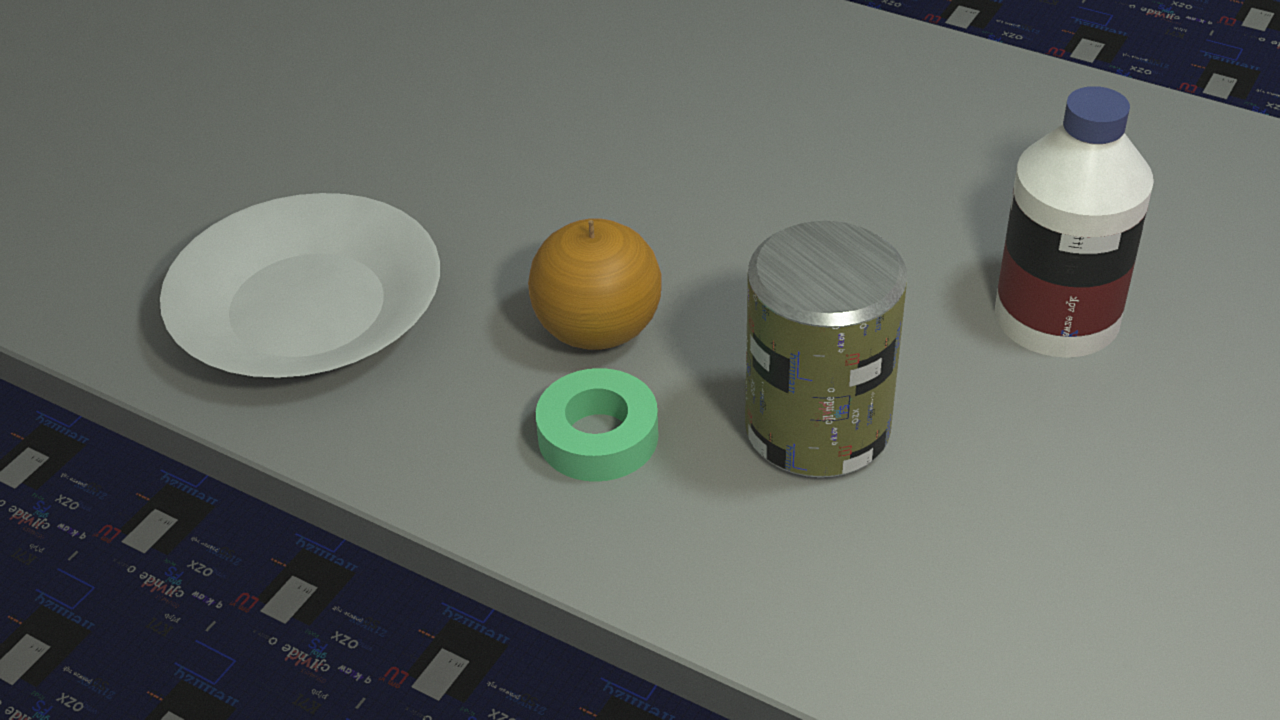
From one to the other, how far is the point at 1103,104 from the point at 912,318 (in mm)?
161

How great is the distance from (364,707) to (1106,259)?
1.07 meters

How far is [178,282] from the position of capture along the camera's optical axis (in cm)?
91.7

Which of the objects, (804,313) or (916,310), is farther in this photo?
(916,310)

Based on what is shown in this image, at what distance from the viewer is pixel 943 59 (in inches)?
42.62

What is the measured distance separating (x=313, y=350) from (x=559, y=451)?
0.539ft

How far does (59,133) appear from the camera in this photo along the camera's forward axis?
1.05 metres

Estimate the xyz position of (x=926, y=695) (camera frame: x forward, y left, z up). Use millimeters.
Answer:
(729, -126, -148)

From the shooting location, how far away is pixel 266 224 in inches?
37.65

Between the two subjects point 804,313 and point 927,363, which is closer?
point 804,313

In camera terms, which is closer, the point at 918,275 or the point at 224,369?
the point at 224,369

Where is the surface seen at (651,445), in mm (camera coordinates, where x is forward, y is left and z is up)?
(833, -6, -43)

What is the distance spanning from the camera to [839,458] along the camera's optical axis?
81.0 cm

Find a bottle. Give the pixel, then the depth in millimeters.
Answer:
(1074, 230), 821 millimeters

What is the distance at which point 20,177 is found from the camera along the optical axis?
1022 millimetres

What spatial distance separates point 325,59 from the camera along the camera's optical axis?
1.10 meters

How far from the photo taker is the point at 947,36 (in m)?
1.10

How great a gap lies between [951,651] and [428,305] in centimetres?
33.4
